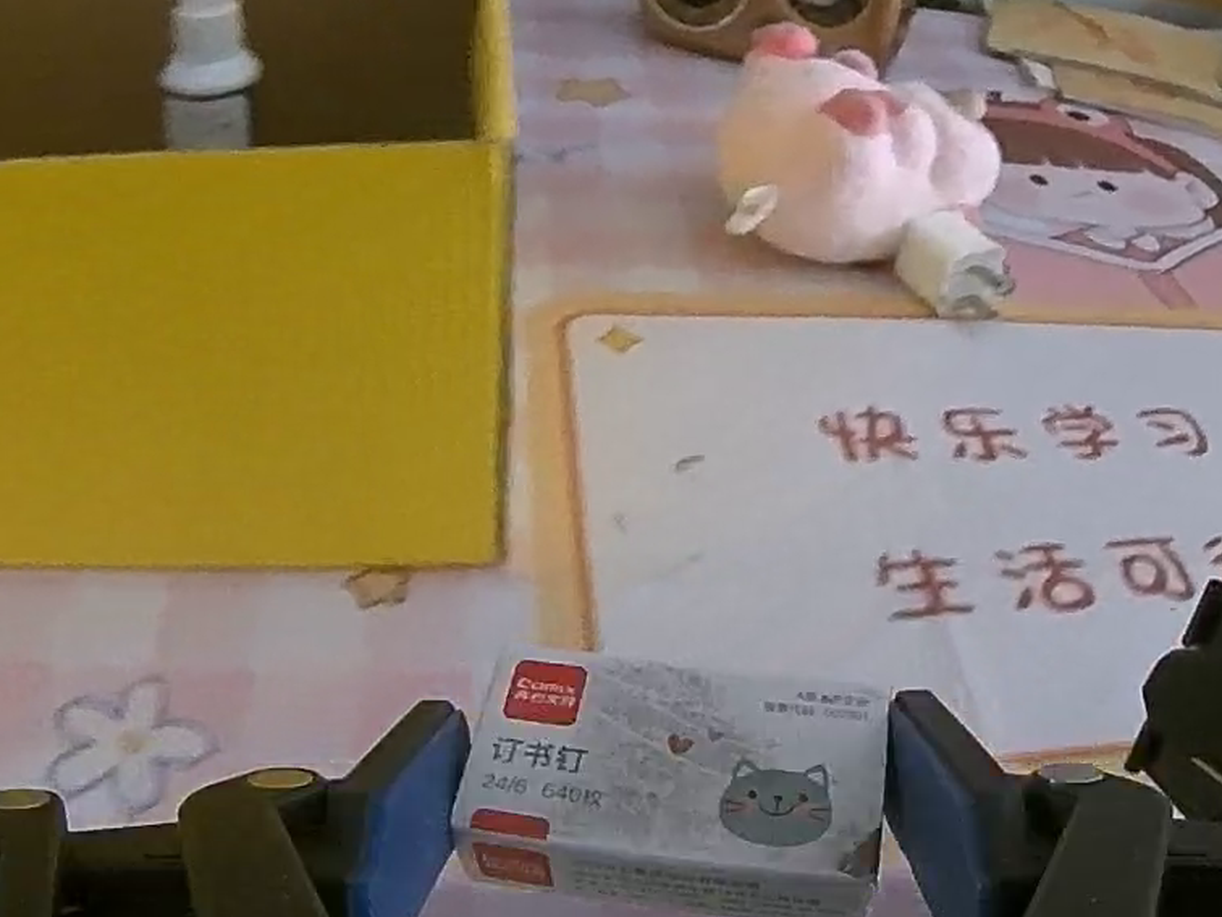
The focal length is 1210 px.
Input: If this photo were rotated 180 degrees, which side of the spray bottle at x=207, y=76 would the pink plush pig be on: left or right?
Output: left
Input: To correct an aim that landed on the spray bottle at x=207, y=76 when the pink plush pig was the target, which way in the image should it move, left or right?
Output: right
